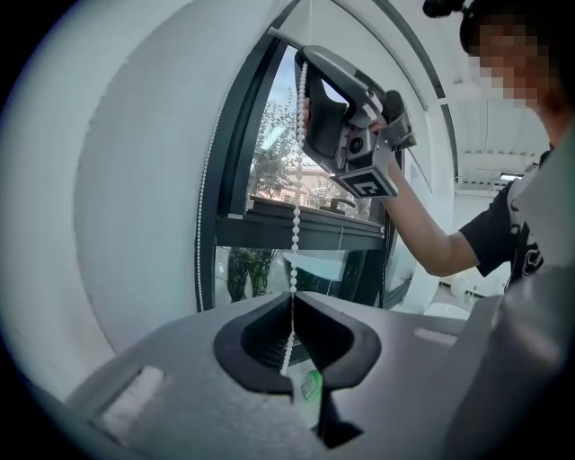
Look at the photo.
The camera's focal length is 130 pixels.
Comparing how far the spot at (236, 223) and the spot at (199, 202) are from the camera, the nearer is the spot at (199, 202).
Comparing how far the spot at (219, 238) and the spot at (367, 153) are from the camera, the nearer is the spot at (367, 153).
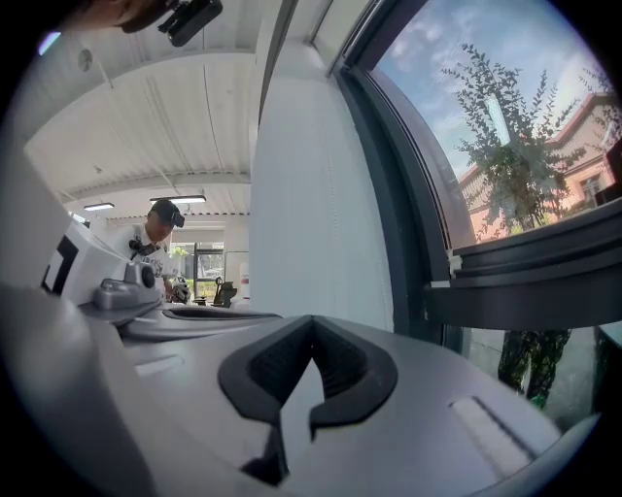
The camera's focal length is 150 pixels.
Comparing how far the spot at (231, 297) and the spot at (405, 179) are from the camera, the nearer is the spot at (405, 179).
Comparing how far the spot at (199, 133) and the spot at (310, 338) are from the camera, the nearer is the spot at (310, 338).
